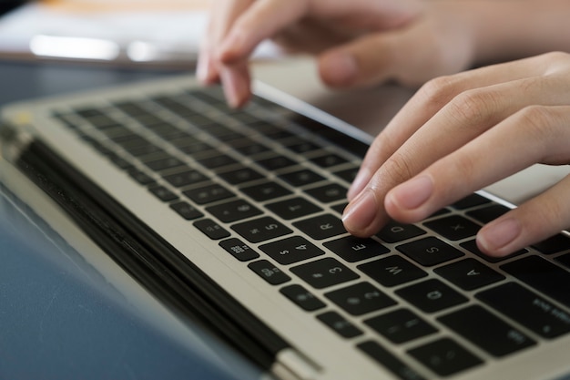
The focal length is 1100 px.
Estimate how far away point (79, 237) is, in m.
0.41
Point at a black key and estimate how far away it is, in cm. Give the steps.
Location: (486, 331)
Edges: (441, 316), (533, 344)
Apparent size = √((533 - 441)² + (344 - 316)²) = 96 px
Real size ≈ 2.9 cm
Depth = focal length · real size / apparent size = 1100 · 2.9 / 96 = 33.2 cm
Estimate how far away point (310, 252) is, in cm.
37.9
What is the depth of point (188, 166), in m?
0.47
